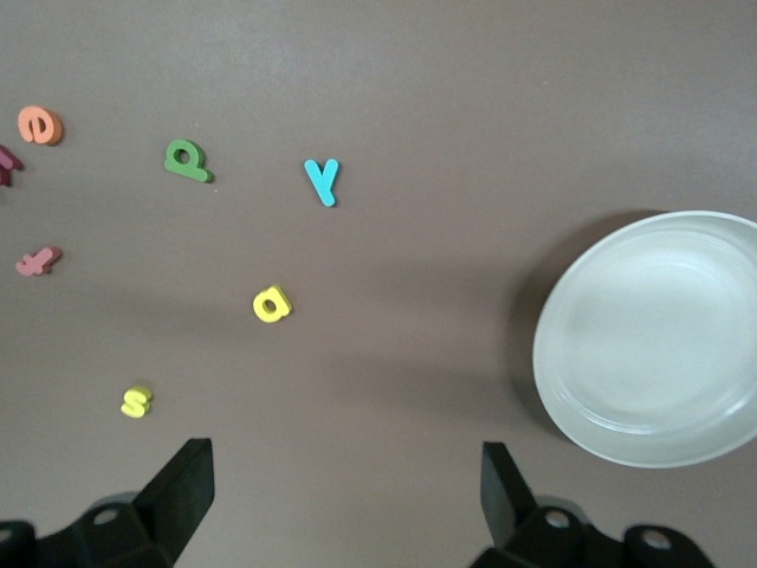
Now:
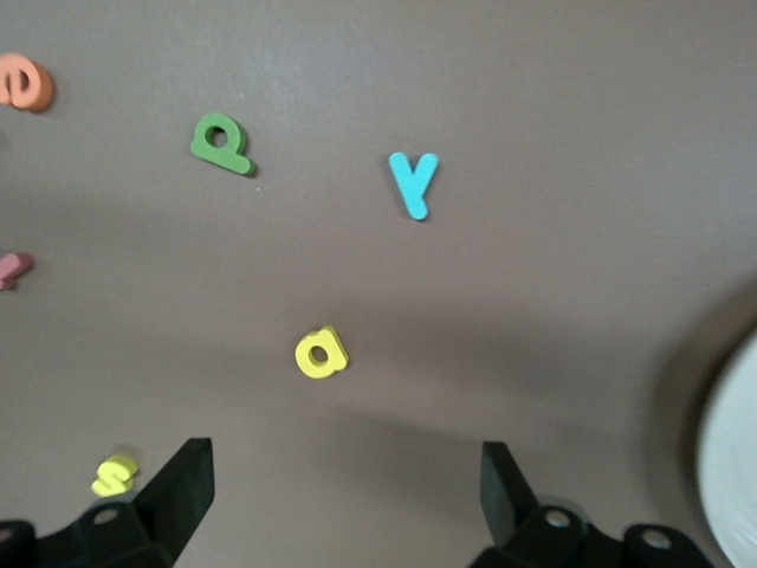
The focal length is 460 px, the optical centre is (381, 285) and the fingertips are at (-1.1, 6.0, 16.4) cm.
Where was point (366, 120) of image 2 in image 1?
[286, 136]
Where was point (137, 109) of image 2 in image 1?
[124, 138]
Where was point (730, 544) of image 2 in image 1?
[572, 427]
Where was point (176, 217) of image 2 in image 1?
[160, 214]
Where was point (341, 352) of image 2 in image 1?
[285, 302]
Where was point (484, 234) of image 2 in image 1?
[377, 214]
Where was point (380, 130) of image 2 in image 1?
[297, 144]
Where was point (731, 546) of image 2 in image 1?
[573, 428]
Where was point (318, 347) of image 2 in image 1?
[268, 300]
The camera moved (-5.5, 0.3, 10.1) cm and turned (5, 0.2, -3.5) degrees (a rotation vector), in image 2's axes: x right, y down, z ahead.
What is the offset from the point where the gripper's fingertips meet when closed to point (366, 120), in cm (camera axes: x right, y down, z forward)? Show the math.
In image 1: (286, 136)
Lens distortion: small
With the camera's turn undone = (286, 136) rotated by (-5, -0.2, 3.5) degrees = (295, 174)
Disparity in x = 295 - 366 = -71 px
Pixels from centre = 295 - 381 = -86 px
Depth = (focal length * move right - pixels from centre * move ahead) / disparity = (460 * (-5.5) - (-86) * 10.1) / (-71) = (-2530 - (-868.6)) / (-71) = -1661.4 / (-71) = 23.4 cm
Right of the camera = (x - centre x) * depth / focal length = (366 - 381) * 23.4 / 460 = -0.8 cm
Down from the camera = (y - centre y) * depth / focal length = (120 - 285) * 23.4 / 460 = -8.4 cm
From the fingertips = (right, down, depth) - fingertips = (-0.8, -8.4, 23.4) - (-1.1, 6.0, 16.4) = (0.3, -14.4, 7.0) cm
Between the fingers? no
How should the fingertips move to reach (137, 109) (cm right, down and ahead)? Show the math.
In image 1: (124, 138)
Lens distortion: small
With the camera's turn undone = (124, 138) rotated by (-5, -0.2, 3.5) degrees = (136, 166)
Disparity in y = 166 - 109 = 57 px
Pixels from centre = 166 - 285 = -119 px
Depth = (focal length * move down - pixels from centre * move ahead) / disparity = (460 * 0.3 - (-119) * 10.1) / 57 = (138 - (-1201.9)) / 57 = 1339.9 / 57 = 23.5 cm
Right of the camera ~ -12.6 cm
Down from the camera ~ -9.1 cm
From the fingertips = (right, down, depth) - fingertips = (-12.6, -9.1, 23.5) - (-1.1, 6.0, 16.4) = (-11.5, -15.1, 7.1) cm
Between the fingers? no
